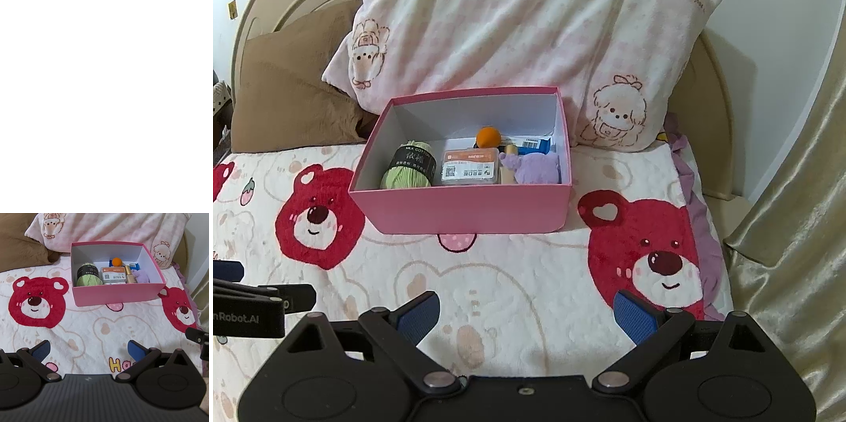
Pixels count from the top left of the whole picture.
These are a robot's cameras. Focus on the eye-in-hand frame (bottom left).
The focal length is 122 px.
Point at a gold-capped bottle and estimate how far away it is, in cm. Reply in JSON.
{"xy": [130, 274], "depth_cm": 39.6}
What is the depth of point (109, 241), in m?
0.372
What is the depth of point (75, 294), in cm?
32.1
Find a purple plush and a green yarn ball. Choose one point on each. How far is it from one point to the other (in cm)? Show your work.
Purple plush: pixel (141, 276), depth ≈ 36.4 cm
Green yarn ball: pixel (89, 277), depth ≈ 34.4 cm
Offset in the image plane ≈ 17.7 cm
Depth offset = 36.4 - 34.4 = 2.0 cm
Distance = sqrt(offset in the image plane^2 + depth offset^2) = sqrt(17.7^2 + 2.0^2) = 17.8 cm
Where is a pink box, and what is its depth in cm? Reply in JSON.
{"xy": [116, 294], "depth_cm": 33.6}
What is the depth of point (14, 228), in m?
0.342
